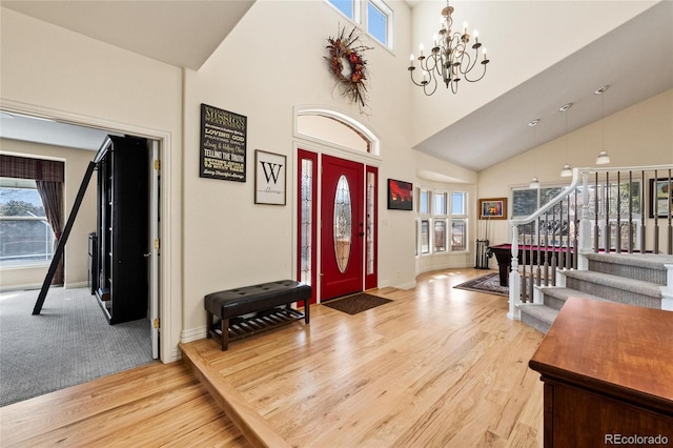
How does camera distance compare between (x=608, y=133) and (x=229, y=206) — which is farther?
(x=608, y=133)

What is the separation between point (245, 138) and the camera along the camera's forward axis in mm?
3092

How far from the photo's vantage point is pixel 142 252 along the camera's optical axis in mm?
3549

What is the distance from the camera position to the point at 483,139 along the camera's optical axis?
19.6 feet

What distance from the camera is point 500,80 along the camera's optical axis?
173 inches

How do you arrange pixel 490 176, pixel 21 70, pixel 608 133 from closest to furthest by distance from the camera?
1. pixel 21 70
2. pixel 608 133
3. pixel 490 176

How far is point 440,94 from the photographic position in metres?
5.10

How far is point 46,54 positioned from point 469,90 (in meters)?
5.09

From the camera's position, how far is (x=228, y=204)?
298 cm

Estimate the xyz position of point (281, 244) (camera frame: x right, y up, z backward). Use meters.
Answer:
(-0.66, -0.25, -3.47)

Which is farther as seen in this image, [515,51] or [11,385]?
[515,51]

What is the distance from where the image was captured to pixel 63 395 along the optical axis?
2051mm

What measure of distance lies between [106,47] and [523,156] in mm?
8318

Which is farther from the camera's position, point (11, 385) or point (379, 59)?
point (379, 59)

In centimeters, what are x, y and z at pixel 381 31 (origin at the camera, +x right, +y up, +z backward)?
(79, 339, -510)

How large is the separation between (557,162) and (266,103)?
7.03 metres

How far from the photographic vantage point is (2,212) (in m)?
5.03

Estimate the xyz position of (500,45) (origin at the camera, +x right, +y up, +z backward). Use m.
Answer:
(2.48, 2.70, -4.40)

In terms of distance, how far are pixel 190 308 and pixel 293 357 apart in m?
1.08

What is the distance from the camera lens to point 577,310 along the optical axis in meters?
1.20

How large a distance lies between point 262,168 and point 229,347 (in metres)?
1.84

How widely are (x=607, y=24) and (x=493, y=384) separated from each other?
442 centimetres

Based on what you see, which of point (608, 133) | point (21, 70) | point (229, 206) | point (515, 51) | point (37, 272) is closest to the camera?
point (21, 70)
